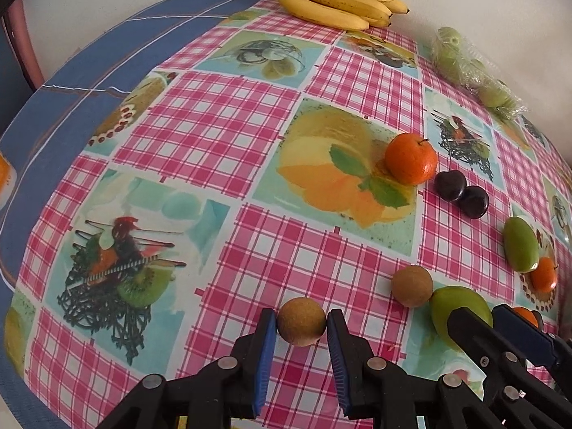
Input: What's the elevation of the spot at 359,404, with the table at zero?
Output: Its height is 68 millimetres.
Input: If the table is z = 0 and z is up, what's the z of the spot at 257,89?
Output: It's 0 millimetres up.
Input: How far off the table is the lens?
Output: It's 140 millimetres up.
